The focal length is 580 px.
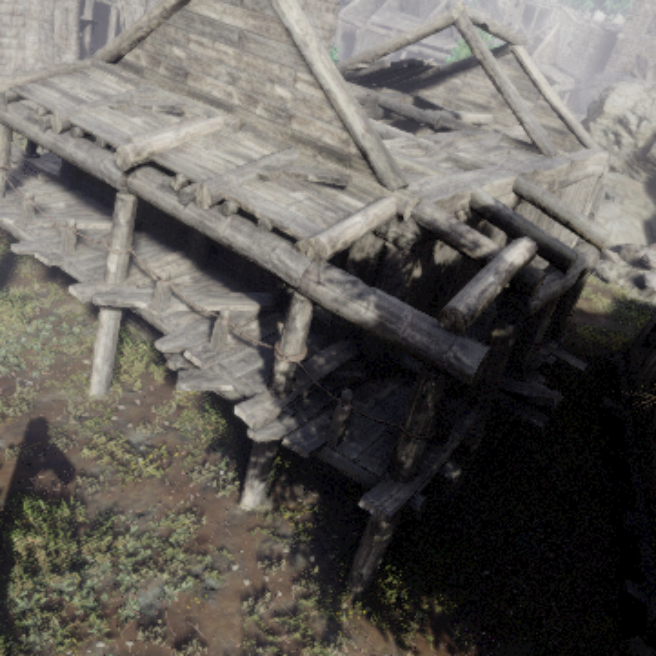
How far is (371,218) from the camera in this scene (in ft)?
31.1

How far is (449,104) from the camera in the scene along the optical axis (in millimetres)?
22910

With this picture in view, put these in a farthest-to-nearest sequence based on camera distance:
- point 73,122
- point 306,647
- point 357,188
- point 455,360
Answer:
point 73,122
point 357,188
point 306,647
point 455,360

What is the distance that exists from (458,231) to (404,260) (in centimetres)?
108

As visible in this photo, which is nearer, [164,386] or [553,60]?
[164,386]

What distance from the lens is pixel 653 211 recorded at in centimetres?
2727

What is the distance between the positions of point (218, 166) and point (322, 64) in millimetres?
2565

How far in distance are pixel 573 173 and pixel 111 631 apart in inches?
657

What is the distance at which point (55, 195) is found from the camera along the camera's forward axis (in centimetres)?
1411

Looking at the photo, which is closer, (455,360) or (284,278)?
(455,360)

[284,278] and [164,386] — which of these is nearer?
[284,278]

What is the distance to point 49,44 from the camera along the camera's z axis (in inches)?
1047

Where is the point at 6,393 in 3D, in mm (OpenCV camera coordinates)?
(-6800, 1362, 12128)

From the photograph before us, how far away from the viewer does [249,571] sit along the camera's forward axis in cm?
972

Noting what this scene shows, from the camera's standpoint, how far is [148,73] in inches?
508

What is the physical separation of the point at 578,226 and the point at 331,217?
6.35 m

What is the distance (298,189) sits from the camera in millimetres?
10034

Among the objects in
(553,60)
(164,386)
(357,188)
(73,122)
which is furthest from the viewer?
(553,60)

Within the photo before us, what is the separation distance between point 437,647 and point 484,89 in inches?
773

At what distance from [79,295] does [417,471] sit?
6.82 metres

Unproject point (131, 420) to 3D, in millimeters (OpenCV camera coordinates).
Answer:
(-4118, 1919, 12107)

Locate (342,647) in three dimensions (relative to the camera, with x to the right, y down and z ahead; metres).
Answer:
(0.21, 4.81, 8.91)

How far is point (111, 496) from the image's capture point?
10389mm
